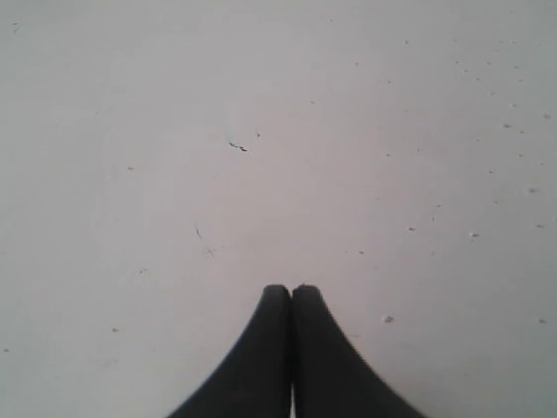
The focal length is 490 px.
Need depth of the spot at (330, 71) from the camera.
Approx. 36.1 centimeters.
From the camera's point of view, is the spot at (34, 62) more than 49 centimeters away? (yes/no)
No.
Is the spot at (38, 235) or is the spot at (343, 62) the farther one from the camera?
The spot at (343, 62).
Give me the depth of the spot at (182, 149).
Approx. 31.8 centimeters.
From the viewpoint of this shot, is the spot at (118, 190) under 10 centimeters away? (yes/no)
No.
